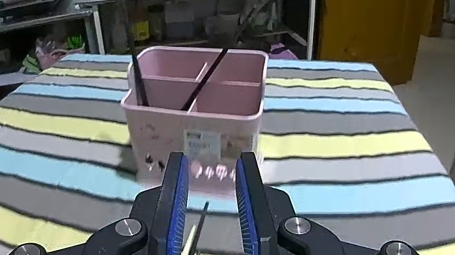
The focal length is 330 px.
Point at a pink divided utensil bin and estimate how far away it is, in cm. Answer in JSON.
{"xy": [218, 128], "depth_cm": 31.8}
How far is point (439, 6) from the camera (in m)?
2.722
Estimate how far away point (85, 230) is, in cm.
31.1
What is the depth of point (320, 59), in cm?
176.4
